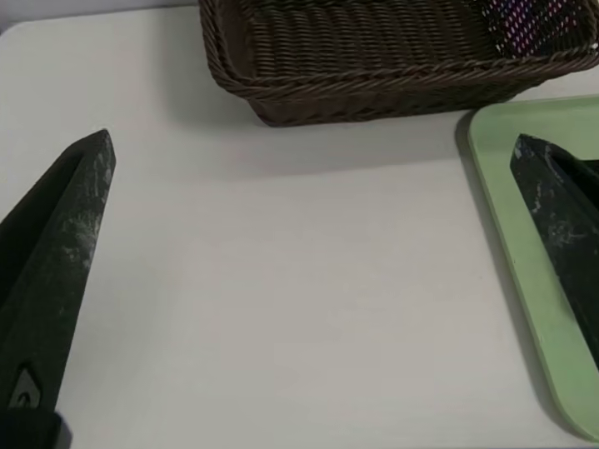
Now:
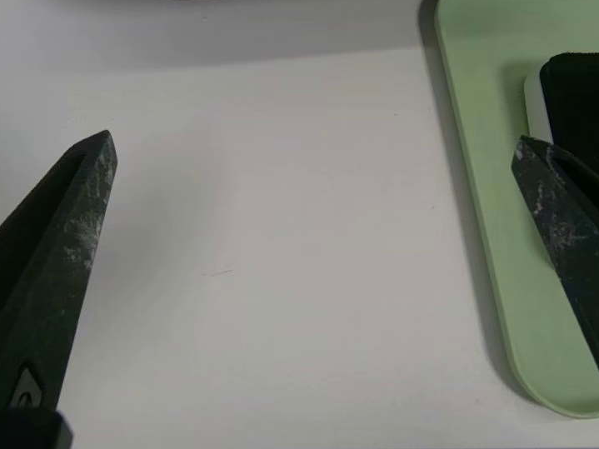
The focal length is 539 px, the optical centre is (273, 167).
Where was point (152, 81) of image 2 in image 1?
[257, 187]
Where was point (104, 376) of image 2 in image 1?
[232, 413]
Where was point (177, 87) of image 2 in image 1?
[276, 192]
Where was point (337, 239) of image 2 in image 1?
[408, 305]
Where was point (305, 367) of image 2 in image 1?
[391, 406]
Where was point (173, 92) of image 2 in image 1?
[274, 196]
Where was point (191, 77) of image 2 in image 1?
[286, 185]
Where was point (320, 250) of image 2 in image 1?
[395, 313]
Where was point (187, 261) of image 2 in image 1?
[293, 323]
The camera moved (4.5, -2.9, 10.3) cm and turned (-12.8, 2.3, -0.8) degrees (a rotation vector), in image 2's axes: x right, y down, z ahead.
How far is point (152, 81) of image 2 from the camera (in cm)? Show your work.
Match in image 1: (257, 187)
Lens distortion: small
Corrected for the turn = (257, 187) rotated by (12.8, -2.3, 0.8) degrees = (235, 65)
Shift in x = 235 - 152 = 83 px
Pixels from centre = 235 - 273 = -38 px
Depth = (focal length * move right - pixels from centre * move ahead) / shift = (539 * 4.5 - (-38) * 10.3) / 83 = (2425.5 - (-391.4)) / 83 = 2816.9 / 83 = 33.9 cm
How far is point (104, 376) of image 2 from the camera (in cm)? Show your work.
Match in image 1: (232, 413)
Lens distortion: small
Corrected for the turn = (232, 413) rotated by (12.8, -2.3, 0.8) degrees = (211, 279)
Shift in x = 211 - 104 = 107 px
Pixels from centre = 211 - 273 = -62 px
Depth = (focal length * move right - pixels from centre * move ahead) / shift = (539 * 4.5 - (-62) * 10.3) / 107 = (2425.5 - (-638.6)) / 107 = 3064.1 / 107 = 28.6 cm
